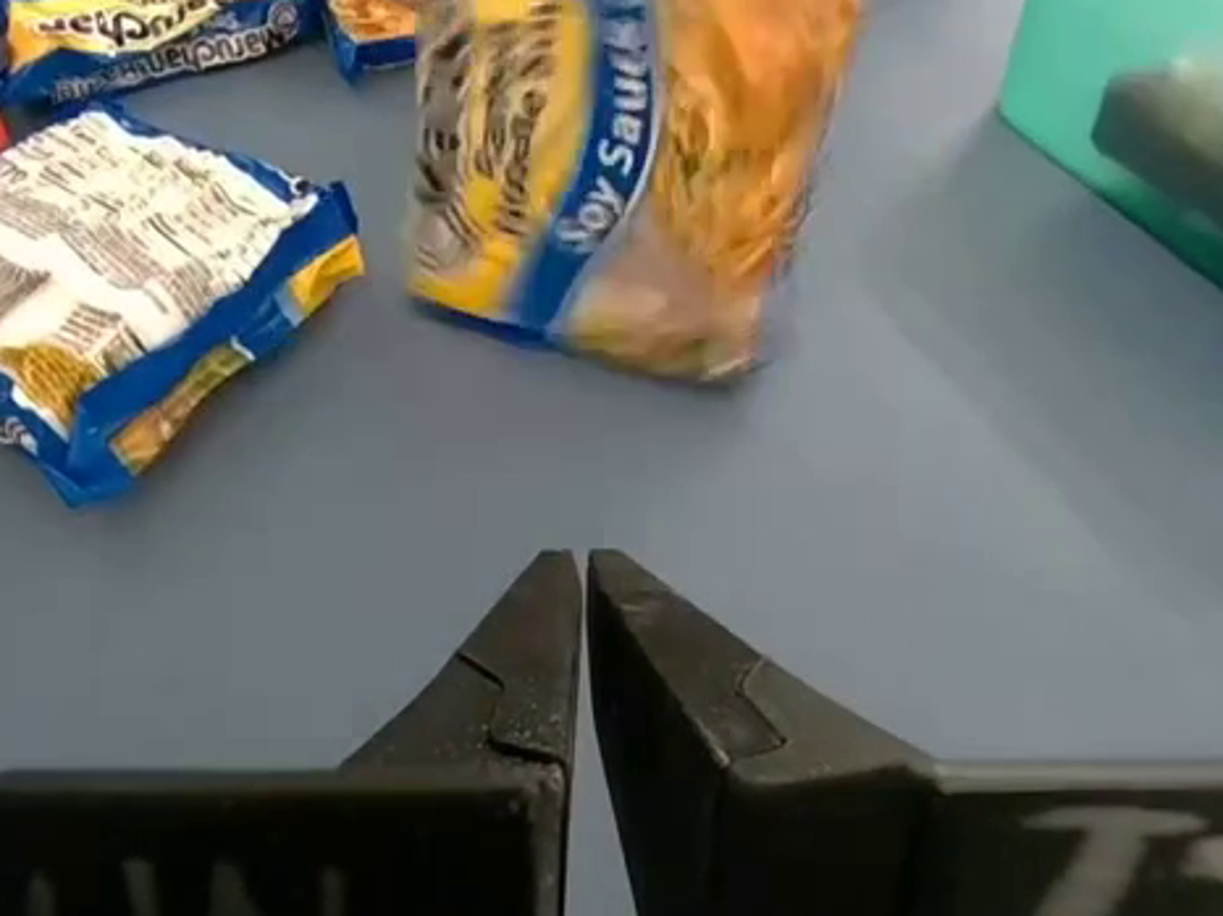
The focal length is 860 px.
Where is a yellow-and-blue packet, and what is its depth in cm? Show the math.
Location: (103, 35)
Edges: (6, 43), (295, 43)
Span in the image = 295 - 6 = 289 px
True span: about 10.1 cm
Depth = focal length * true span / span in the image = 860 * 10.1 / 289 = 30.1 cm
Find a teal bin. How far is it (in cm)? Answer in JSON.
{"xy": [1182, 90], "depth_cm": 23.1}
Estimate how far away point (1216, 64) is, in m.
0.221
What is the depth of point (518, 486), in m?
0.209
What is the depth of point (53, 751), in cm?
17.3
